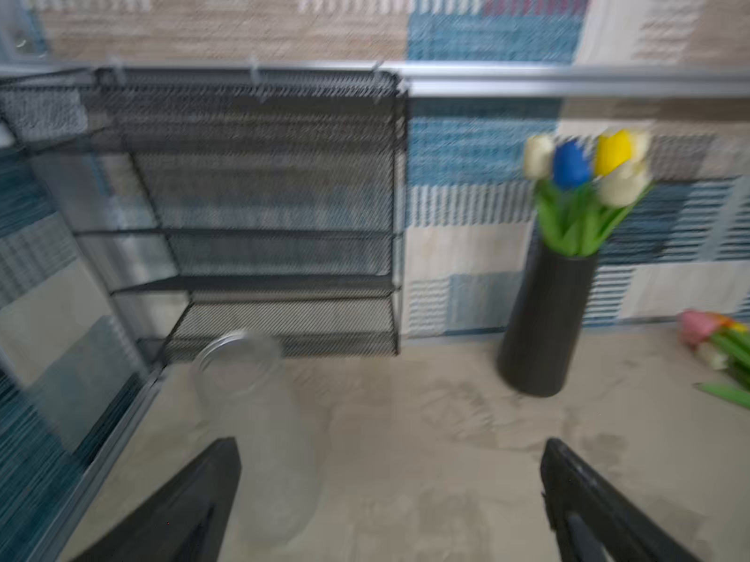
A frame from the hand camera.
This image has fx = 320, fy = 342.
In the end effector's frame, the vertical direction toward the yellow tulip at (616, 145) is up.
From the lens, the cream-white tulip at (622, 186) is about 281 millimetres away.
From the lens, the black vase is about 395 millimetres away.
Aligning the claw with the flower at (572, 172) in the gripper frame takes 180 millimetres right and 32 millimetres up.
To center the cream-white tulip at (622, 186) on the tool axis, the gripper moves 214 millimetres right and 26 millimetres up.
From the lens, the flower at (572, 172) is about 300 millimetres away.
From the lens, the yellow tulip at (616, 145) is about 311 millimetres away.
